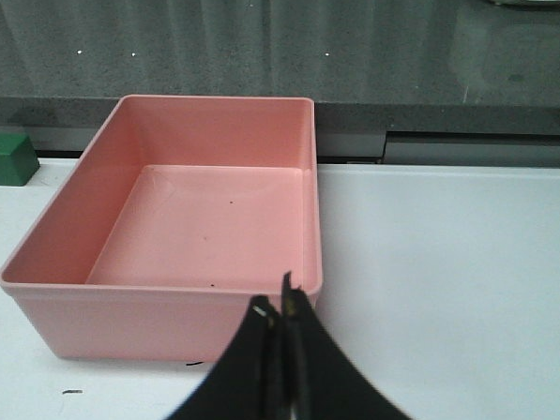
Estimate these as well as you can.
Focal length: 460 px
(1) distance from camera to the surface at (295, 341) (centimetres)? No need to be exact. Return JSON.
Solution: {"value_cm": 9}
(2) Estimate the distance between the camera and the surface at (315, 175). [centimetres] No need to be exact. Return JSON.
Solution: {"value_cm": 44}
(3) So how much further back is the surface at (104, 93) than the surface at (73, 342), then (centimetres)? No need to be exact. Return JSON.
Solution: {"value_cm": 22}
